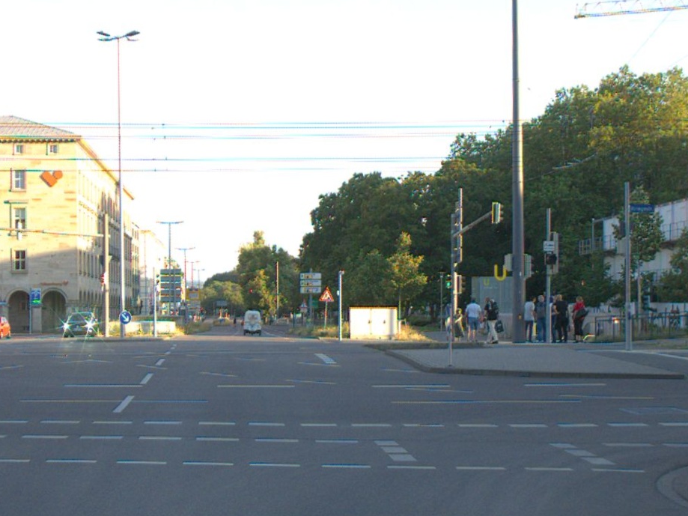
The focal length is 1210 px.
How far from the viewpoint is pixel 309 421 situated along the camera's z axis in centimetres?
1659

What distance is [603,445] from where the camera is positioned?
14392mm

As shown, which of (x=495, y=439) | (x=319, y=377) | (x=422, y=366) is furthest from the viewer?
(x=422, y=366)

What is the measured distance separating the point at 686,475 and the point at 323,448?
3834 mm

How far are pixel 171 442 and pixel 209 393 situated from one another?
6.97m

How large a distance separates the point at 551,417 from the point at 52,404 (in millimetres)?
7585

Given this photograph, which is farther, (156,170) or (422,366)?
(156,170)

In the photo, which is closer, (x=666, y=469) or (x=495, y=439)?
(x=666, y=469)

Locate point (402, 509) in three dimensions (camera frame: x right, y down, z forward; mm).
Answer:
(465, 1922, 9666)

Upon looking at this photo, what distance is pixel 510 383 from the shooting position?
918 inches

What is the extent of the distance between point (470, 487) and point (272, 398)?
29.9 feet

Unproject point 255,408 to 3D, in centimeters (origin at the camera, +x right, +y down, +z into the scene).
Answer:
(-133, 217, 1820)

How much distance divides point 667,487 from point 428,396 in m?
9.28

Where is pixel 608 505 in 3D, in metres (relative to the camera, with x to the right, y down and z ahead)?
(2.19, 1.95, 10.12)

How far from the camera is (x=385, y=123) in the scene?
36725mm

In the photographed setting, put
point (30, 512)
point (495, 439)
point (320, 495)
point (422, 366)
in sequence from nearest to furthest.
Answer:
1. point (30, 512)
2. point (320, 495)
3. point (495, 439)
4. point (422, 366)

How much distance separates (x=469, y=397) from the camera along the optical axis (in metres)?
20.4

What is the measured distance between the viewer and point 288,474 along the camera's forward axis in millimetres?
11510

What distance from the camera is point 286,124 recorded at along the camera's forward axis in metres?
36.3

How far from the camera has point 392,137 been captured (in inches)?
1559

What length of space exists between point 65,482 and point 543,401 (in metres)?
10.6

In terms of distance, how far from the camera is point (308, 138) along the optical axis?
128 ft

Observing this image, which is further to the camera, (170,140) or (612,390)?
(170,140)
